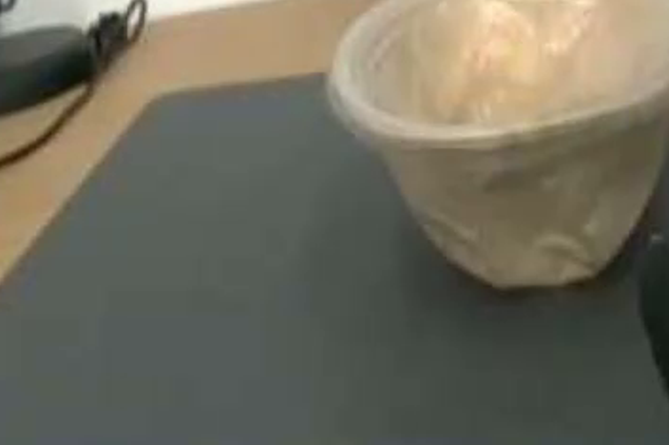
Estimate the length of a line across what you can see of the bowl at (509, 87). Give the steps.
Physical size ≈ 13.5 cm
Edge pixels: (362, 16), (661, 161)
Apparent size = √((661 - 362)² + (161 - 16)²) = 332 px
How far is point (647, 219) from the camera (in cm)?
38.9
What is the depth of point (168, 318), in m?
0.416
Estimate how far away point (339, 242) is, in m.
0.438
